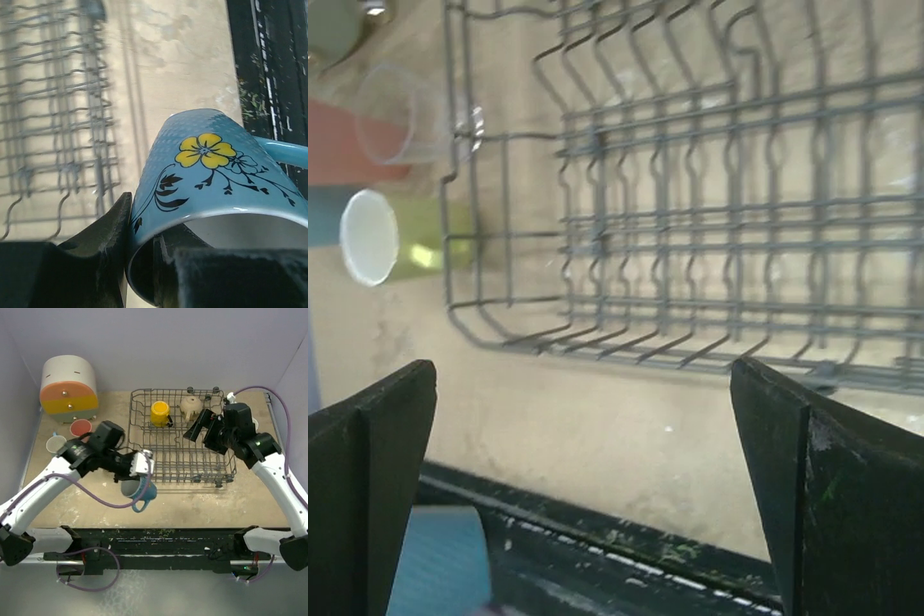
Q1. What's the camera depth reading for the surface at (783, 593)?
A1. 11.3 centimeters

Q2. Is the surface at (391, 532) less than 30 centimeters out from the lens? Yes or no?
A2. yes

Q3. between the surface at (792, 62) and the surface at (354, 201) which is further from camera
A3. the surface at (354, 201)

